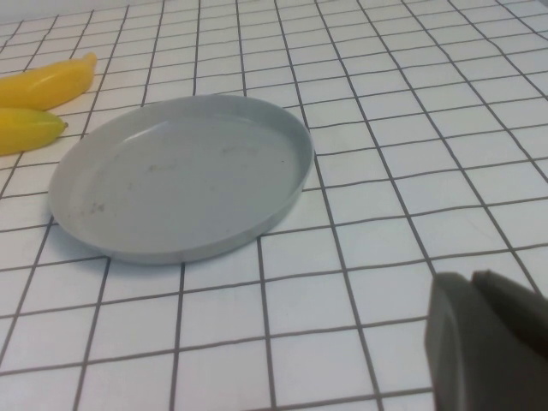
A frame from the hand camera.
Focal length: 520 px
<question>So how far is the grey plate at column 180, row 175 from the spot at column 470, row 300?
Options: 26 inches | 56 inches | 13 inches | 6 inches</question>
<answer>13 inches</answer>
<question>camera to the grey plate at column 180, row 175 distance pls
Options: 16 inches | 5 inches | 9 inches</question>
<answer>16 inches</answer>
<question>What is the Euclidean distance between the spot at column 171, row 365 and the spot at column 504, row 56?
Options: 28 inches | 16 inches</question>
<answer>16 inches</answer>
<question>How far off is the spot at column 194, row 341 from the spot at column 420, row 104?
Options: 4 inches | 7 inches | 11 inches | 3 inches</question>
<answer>11 inches</answer>
